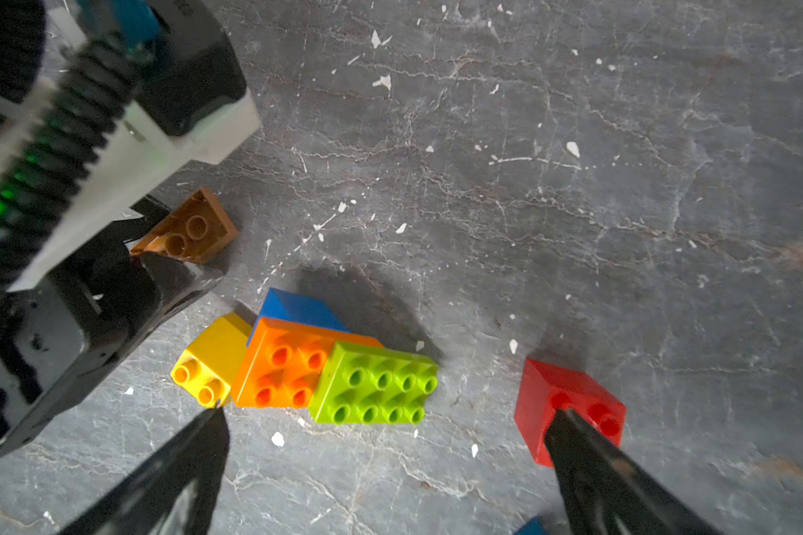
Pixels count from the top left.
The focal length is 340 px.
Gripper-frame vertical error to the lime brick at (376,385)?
In the tool frame, the vertical correction needed to align with the lime brick at (376,385) is 1.5 inches down.
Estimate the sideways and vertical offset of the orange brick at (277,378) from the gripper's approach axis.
The gripper should go 1.9 inches to the left and 1.0 inches down.
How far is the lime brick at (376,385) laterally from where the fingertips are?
From here, 0.3 inches to the left.
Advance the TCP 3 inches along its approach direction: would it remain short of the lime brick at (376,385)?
no
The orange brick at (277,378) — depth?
That's 5.5 inches.
